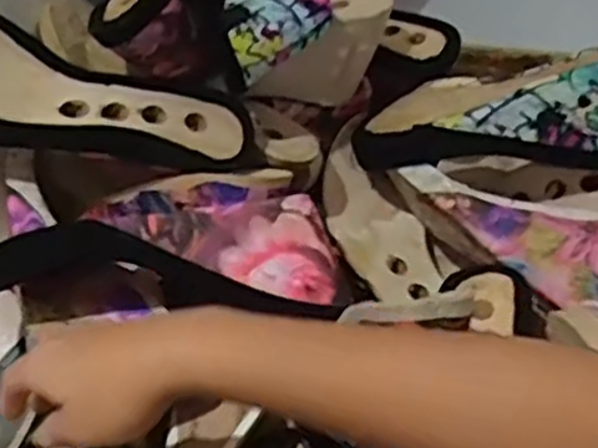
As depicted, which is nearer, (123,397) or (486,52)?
(123,397)

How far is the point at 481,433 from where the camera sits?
346mm

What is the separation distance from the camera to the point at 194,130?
22.76 inches

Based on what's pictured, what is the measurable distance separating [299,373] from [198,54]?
0.283m

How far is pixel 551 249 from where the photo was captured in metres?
0.559

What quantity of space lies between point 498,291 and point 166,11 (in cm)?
28.1

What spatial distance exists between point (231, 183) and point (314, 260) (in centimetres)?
7.9

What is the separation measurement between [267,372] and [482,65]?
0.496m

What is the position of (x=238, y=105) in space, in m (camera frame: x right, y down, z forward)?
(-0.042, -0.083, 0.585)

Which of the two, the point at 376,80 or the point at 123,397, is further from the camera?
the point at 376,80

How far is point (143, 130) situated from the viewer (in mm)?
568

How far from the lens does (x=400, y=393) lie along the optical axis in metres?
0.357

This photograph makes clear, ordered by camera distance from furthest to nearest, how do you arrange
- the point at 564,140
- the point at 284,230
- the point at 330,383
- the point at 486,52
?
the point at 486,52, the point at 564,140, the point at 284,230, the point at 330,383

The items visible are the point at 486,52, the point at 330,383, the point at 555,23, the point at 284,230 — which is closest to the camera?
the point at 330,383

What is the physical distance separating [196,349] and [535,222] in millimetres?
292

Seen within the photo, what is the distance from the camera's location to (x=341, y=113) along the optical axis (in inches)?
28.12

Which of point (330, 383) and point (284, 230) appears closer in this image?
point (330, 383)

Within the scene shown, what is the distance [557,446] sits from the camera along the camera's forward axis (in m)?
0.332

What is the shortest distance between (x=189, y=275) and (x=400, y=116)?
22.7 centimetres

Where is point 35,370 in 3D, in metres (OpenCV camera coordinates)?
(-0.126, 0.070, 0.406)

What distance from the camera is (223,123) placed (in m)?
0.582

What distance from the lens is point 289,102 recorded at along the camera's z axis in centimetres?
68.0

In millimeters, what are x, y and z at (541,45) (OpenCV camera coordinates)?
(215, -158, 724)
